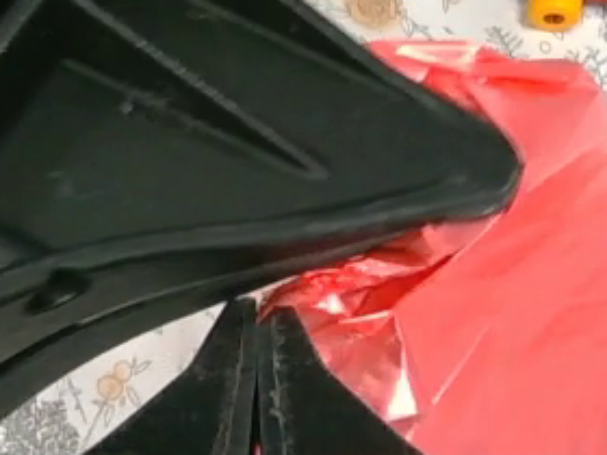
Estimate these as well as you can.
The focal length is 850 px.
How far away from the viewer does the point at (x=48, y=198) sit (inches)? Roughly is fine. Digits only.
5
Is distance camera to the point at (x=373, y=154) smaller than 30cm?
Yes.
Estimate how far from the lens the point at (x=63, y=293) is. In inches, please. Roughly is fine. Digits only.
4
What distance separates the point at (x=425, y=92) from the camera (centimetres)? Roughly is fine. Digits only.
14
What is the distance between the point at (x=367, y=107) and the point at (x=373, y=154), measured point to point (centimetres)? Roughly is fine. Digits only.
1
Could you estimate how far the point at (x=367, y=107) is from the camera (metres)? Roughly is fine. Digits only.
0.14
